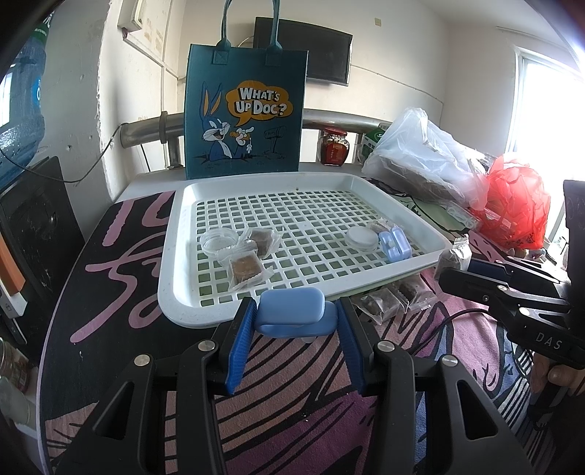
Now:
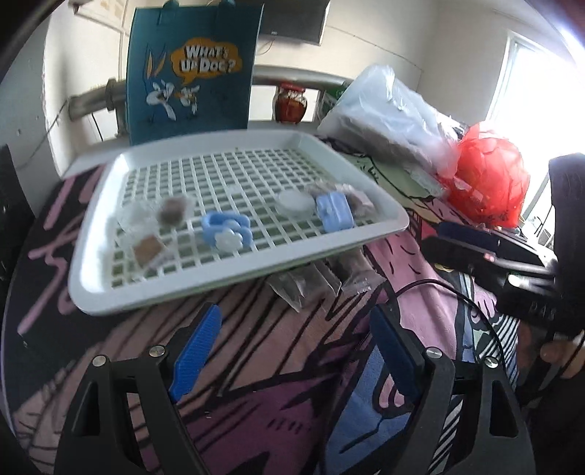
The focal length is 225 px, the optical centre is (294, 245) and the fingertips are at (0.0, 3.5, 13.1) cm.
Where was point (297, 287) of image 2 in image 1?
[378, 305]
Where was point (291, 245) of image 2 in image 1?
[367, 271]
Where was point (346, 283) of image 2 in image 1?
[412, 302]
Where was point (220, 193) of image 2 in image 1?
[293, 228]
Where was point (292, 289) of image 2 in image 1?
[373, 307]
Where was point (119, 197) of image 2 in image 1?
[192, 225]
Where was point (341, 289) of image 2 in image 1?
[408, 307]
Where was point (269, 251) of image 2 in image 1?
[349, 276]
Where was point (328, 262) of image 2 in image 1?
[395, 286]
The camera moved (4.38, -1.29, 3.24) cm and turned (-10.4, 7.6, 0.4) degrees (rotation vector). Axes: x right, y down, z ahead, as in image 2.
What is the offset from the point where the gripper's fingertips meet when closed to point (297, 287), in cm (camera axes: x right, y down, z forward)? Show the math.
In image 1: (378, 305)
Lens distortion: too large to triangulate
Estimated depth ≈ 15.5 cm
Right of the camera = (x - centre x) × depth / focal length = (297 - 294) × 15.5 / 225 = 0.2 cm
Down from the camera = (y - centre y) × depth / focal length = (287 - 245) × 15.5 / 225 = 2.9 cm
Offset = (right, down, depth) - fingertips = (0.2, 2.9, 15.5) - (0.0, 3.5, 13.1) = (0.2, -0.6, 2.4) cm
Is that point where the fingertips would close? no
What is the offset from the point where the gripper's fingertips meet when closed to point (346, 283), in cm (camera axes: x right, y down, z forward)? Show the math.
In image 1: (412, 302)
Lens distortion: too large to triangulate
Estimated depth ≈ 17.2 cm
Right of the camera ≈ 4.1 cm
Down from the camera ≈ 3.0 cm
Offset = (right, down, depth) - fingertips = (4.1, 3.0, 17.2) - (0.0, 3.5, 13.1) = (4.1, -0.5, 4.1) cm
Is that point where the fingertips would close? no
